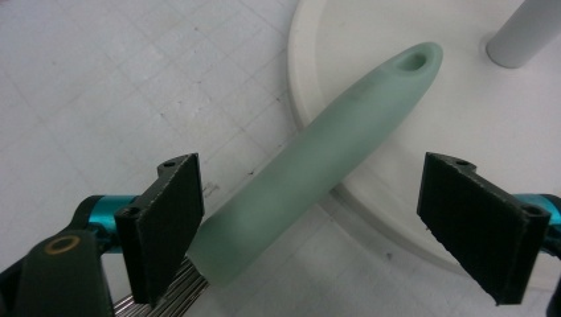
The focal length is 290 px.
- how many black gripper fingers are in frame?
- Two
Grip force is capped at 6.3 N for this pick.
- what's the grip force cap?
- 6.3 N
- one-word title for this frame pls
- Whisk
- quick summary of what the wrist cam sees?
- A whisk with a pale green handle leans on the edge of a round white plate-like piece, between two black gripper fingers.
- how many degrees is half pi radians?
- 90 degrees
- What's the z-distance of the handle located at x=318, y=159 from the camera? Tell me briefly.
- Depth: 10cm.
